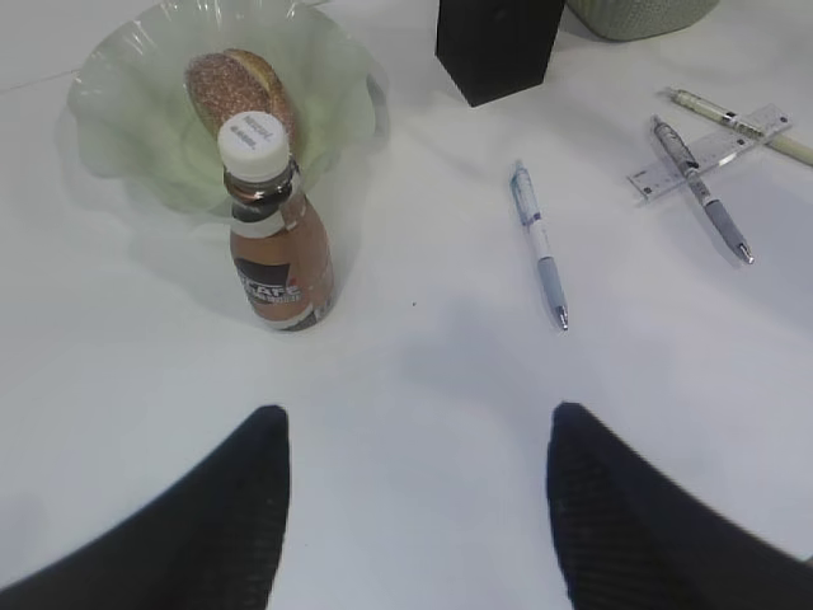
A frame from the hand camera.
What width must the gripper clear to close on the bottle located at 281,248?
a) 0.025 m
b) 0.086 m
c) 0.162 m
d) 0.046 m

d)

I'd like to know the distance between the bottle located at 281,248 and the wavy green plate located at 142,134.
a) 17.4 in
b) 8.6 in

b)

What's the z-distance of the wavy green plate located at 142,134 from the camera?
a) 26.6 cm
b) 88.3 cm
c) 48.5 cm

c)

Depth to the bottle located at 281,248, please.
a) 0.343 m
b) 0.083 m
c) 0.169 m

a)

